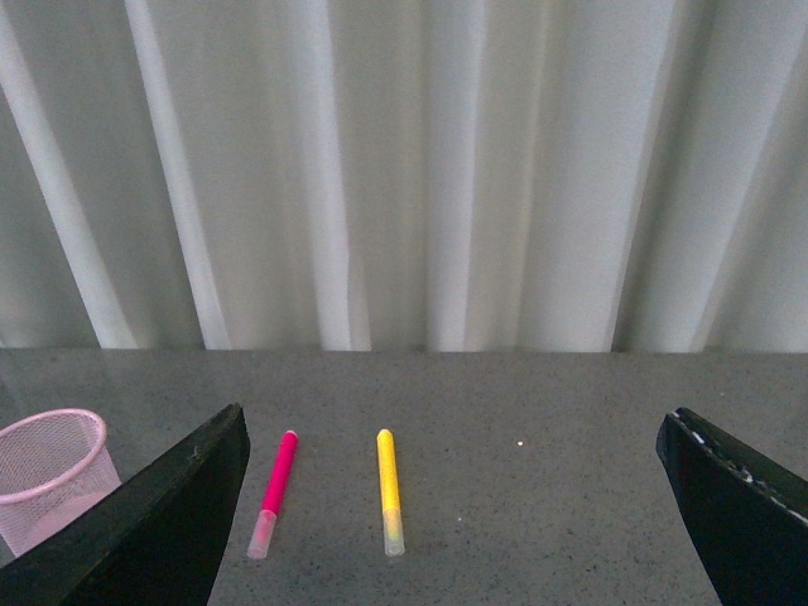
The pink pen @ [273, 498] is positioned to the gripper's left.
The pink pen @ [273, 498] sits 44 cm from the camera.
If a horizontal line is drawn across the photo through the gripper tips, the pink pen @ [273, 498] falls below it.
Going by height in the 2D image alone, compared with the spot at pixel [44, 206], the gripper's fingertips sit lower.
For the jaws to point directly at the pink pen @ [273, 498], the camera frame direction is down.
